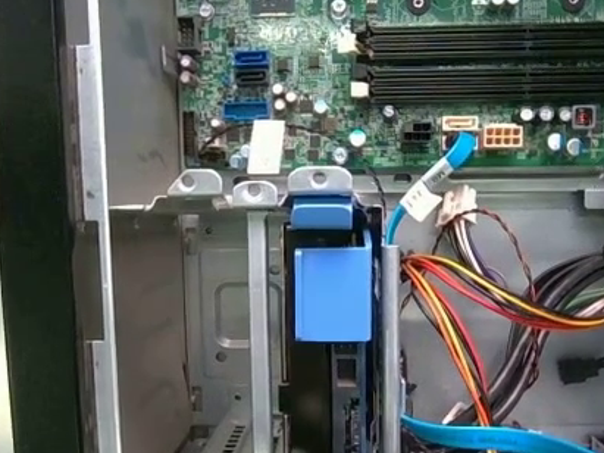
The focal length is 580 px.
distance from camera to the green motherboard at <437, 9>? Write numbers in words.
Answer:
Twenty-nine centimetres.
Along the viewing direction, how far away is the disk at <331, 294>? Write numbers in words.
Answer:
Sixteen centimetres.
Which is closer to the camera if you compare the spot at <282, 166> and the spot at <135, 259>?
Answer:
The spot at <135, 259>.
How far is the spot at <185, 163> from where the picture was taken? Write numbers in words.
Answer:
Thirty centimetres.
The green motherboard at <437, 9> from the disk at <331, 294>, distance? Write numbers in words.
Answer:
Nineteen centimetres.
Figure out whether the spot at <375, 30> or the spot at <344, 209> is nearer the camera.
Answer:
The spot at <344, 209>.
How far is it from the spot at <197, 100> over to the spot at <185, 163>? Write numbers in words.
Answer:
Three centimetres.
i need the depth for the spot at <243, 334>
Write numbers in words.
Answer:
Thirty-two centimetres.
